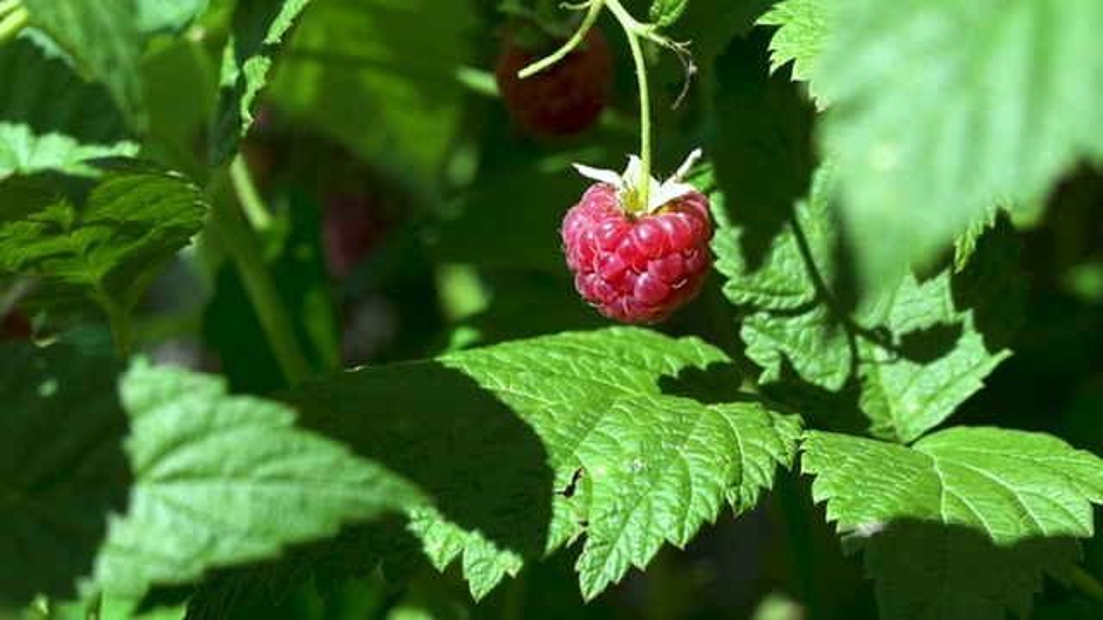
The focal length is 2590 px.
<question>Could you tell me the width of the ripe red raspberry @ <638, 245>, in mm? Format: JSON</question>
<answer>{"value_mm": 18}</answer>
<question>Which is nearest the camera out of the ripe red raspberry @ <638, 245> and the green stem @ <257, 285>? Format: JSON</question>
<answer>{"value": "ripe red raspberry"}</answer>
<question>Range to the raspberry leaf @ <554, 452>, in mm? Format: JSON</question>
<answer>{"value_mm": 326}</answer>
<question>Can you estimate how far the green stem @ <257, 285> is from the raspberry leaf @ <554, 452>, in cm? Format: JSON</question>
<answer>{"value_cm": 10.3}</answer>
